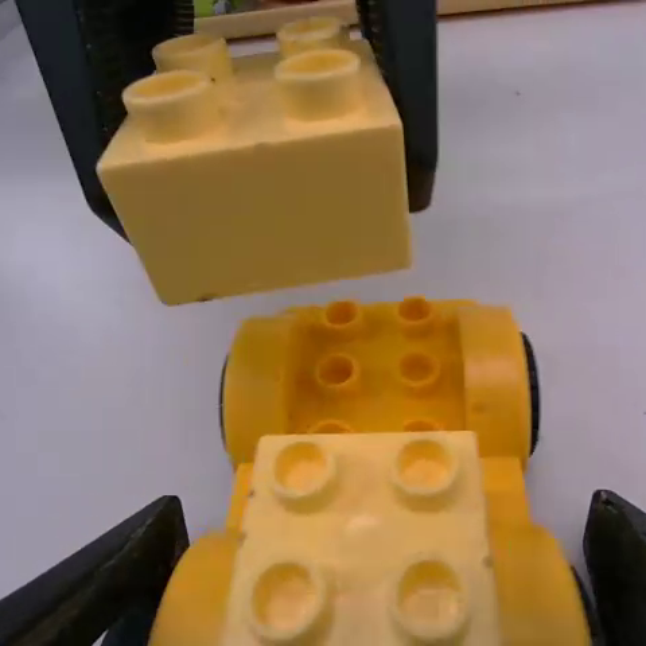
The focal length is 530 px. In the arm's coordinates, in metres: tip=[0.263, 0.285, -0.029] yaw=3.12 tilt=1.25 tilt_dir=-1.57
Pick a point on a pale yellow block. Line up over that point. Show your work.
Pale yellow block: pixel (365, 548)
Where the gripper would land: (387, 522)
Offset right in the picture ≈ -0.002 m
Offset up in the picture ≈ -0.017 m
Picture right, in the arm's axes = (cos(yaw), sin(yaw)) = (cos(3.12), sin(3.12)) = (-1.000, 0.022)
Picture up, in the arm's axes = (-sin(yaw), cos(yaw)) = (-0.022, -1.000)
Move = offset right · picture right + offset up · picture up = -0.002 · (-1.000, 0.022) + (-0.017) · (-0.022, -1.000) = (0.002, 0.017) m
Target = tip + move = (0.263, 0.285) + (0.002, 0.017) = (0.265, 0.302) m
Length of the move = √(0.002² + 0.017²) = 0.017 m
Lined up to begin with (within 0.02 m)? 0.017 < 0.02, so yes
